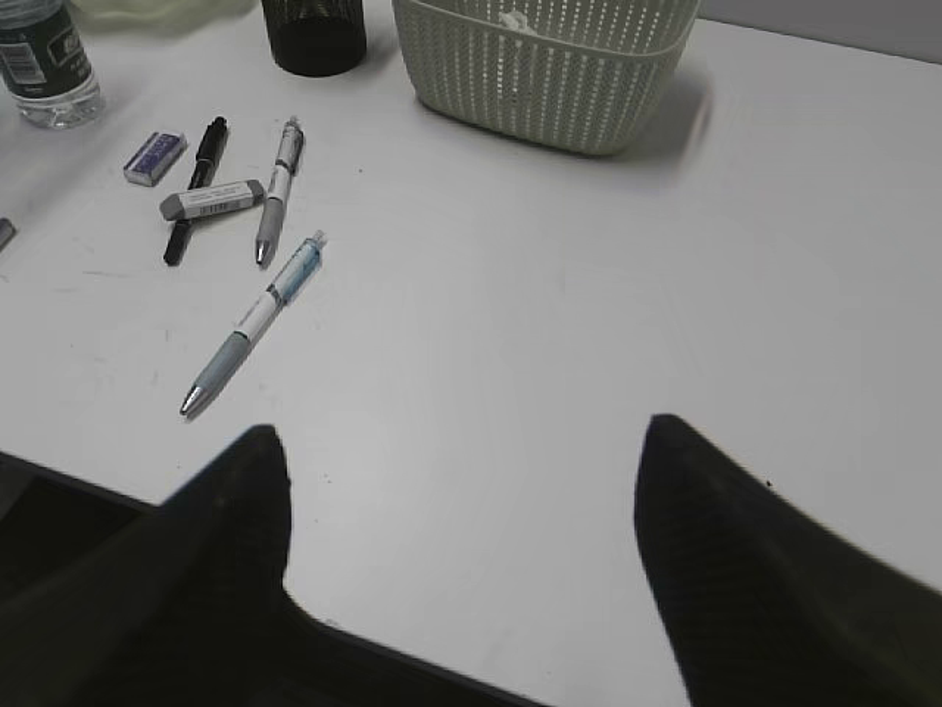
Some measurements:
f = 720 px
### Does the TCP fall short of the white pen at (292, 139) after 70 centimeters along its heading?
No.

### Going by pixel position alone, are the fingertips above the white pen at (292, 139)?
No.

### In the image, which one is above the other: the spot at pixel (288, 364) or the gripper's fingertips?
The spot at pixel (288, 364).

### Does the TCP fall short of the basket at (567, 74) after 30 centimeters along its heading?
Yes.

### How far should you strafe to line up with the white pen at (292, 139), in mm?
Left 115 millimeters.

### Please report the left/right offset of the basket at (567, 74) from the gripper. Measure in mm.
Right 71 millimeters.

